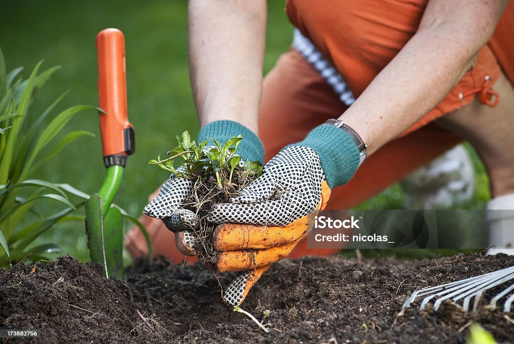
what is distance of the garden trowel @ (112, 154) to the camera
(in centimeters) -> 85.9 centimeters.
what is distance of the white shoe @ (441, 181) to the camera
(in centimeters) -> 128.7 centimeters.
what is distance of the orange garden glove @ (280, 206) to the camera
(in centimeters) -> 70.0 centimeters.
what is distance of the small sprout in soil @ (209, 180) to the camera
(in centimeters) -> 73.2 centimeters.
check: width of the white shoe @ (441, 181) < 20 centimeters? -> Yes.
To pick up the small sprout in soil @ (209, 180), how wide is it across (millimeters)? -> 106 millimeters.
